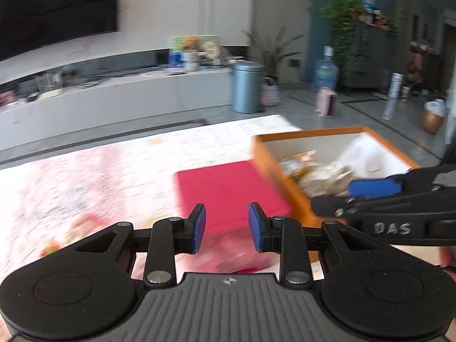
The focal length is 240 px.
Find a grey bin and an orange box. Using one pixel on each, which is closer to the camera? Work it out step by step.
Grey bin: at (246, 73), depth ≈ 168.0 cm
Orange box: at (372, 156), depth ≈ 46.5 cm
Compare the depths: 46.5 < 168.0
Closer: orange box
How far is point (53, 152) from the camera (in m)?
1.254
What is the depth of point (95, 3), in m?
1.222
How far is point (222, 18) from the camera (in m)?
1.802
